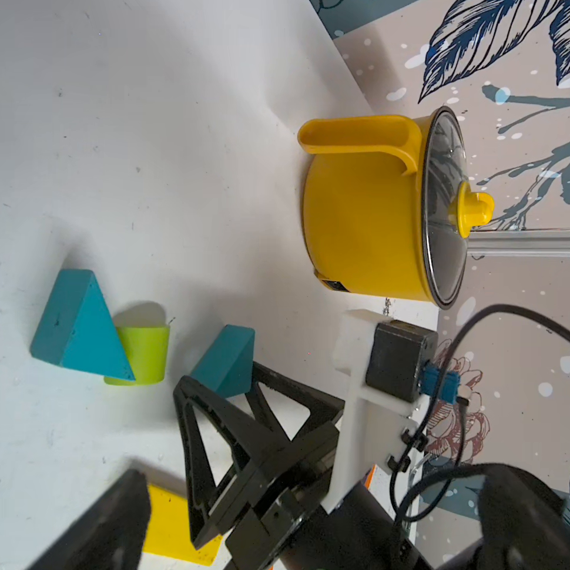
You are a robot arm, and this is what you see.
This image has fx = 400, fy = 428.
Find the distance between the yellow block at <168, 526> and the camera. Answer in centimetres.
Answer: About 23.7 centimetres
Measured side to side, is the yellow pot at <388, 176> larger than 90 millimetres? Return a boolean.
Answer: True
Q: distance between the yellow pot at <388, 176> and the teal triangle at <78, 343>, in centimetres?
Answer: About 23.8 centimetres
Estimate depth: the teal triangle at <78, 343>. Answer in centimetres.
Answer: About 17.7 centimetres
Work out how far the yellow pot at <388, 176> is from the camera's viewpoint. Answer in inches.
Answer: About 12.5 inches
